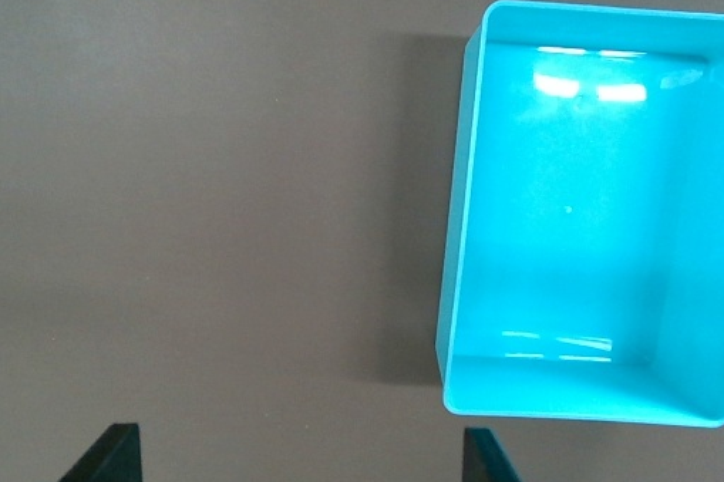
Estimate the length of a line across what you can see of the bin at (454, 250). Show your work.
Actual size: about 31.5 cm
Edges: (602, 420), (630, 8)
Apparent size = sqrt((630 - 602)^2 + (420 - 8)^2) = 413 px
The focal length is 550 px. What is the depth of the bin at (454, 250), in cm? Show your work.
Distance = focal length * actual size / apparent size = 550 * 31.5 / 413 = 41.9 cm
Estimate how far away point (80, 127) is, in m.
0.502
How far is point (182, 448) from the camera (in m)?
0.565
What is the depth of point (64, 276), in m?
0.529
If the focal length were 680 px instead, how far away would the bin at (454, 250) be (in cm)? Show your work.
Distance = focal length * actual size / apparent size = 680 * 31.5 / 413 = 51.9 cm
